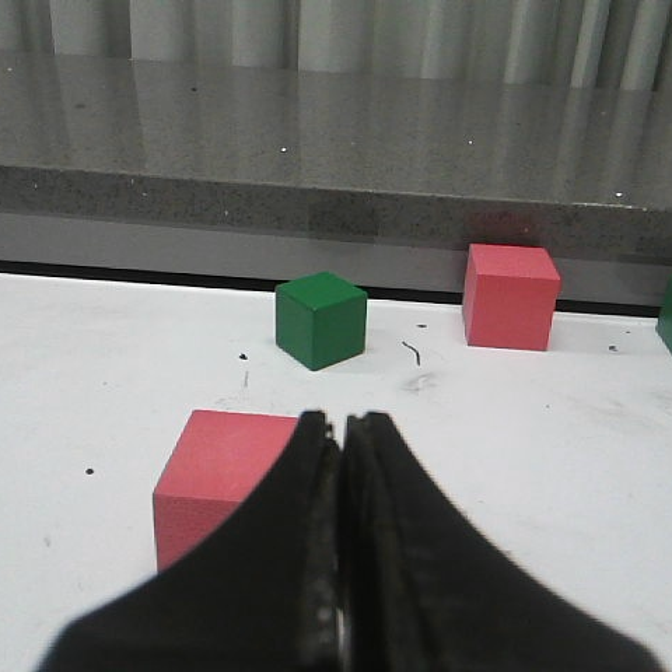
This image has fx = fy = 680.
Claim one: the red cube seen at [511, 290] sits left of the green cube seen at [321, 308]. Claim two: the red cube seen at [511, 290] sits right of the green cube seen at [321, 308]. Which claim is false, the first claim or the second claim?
the first claim
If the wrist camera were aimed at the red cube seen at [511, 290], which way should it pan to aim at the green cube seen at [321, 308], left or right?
left
